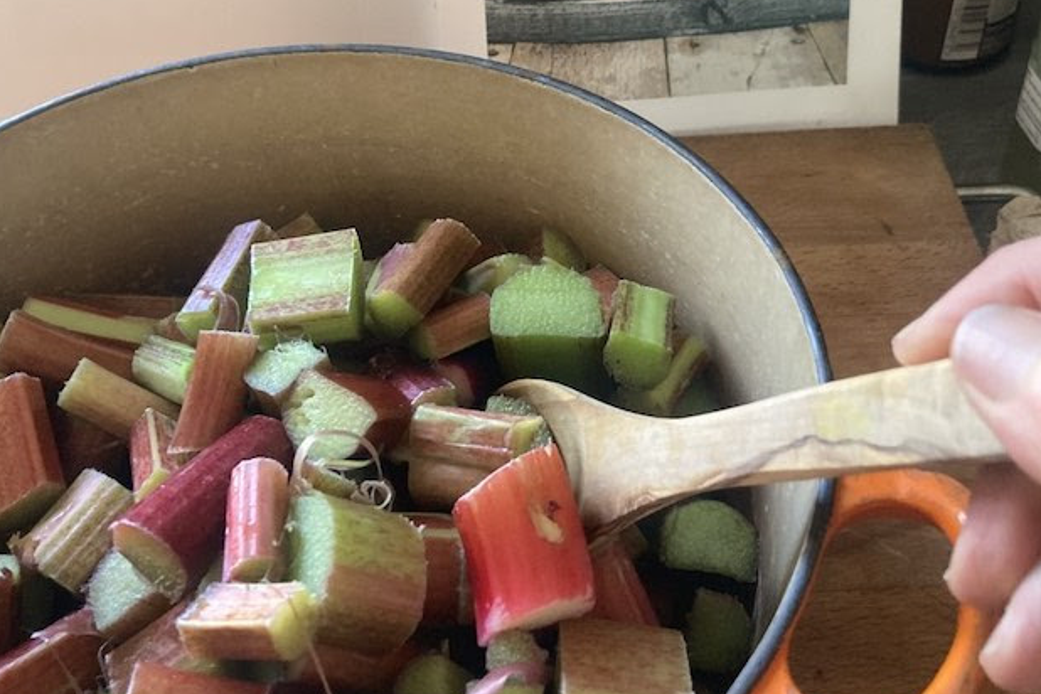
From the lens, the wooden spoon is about 561 mm away.
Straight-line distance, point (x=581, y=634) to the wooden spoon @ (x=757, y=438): 86 mm.
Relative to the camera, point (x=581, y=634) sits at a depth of 600 mm.
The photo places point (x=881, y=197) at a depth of 790 mm.
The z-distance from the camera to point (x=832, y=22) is 808 mm.
